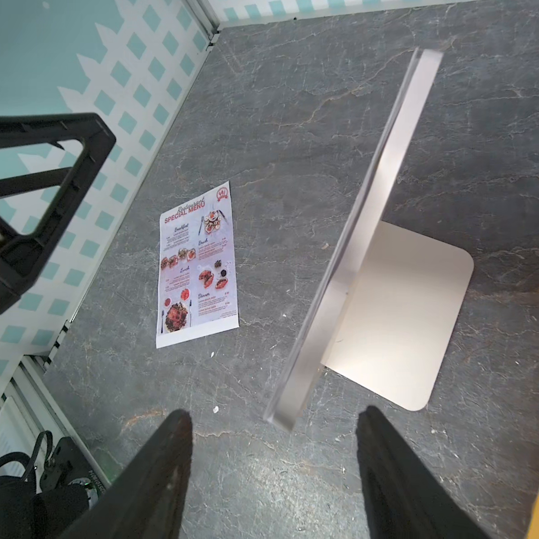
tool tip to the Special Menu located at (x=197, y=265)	36.8 cm
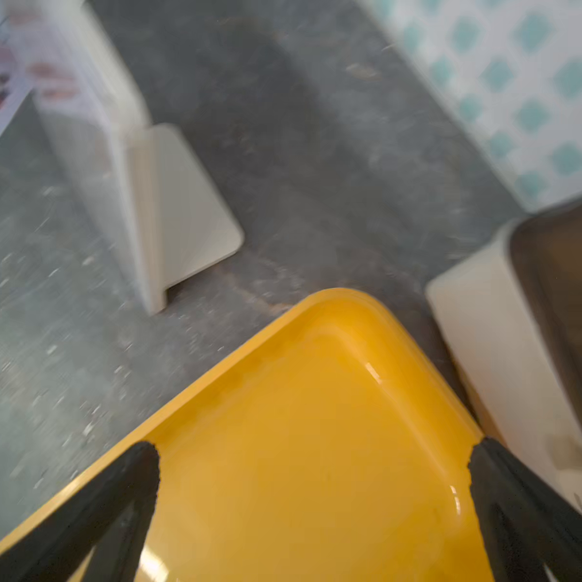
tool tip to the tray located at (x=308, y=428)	21.4 cm
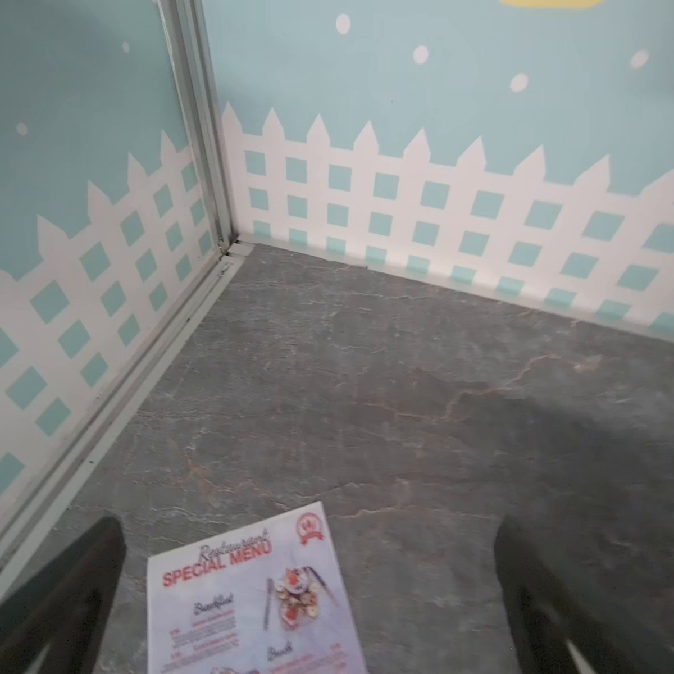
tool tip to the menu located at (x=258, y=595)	22.5 cm
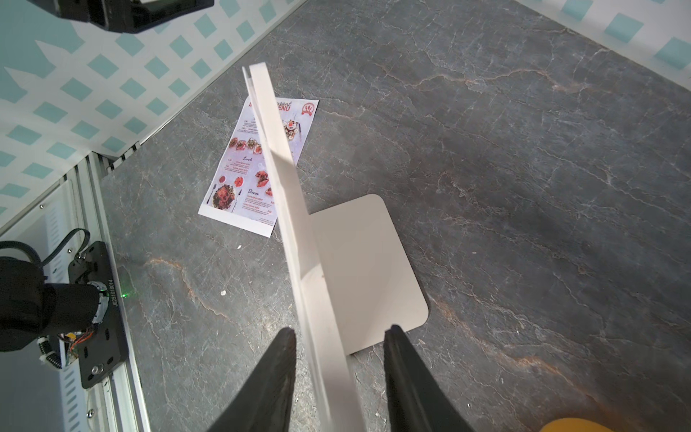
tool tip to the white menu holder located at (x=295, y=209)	5.4 cm
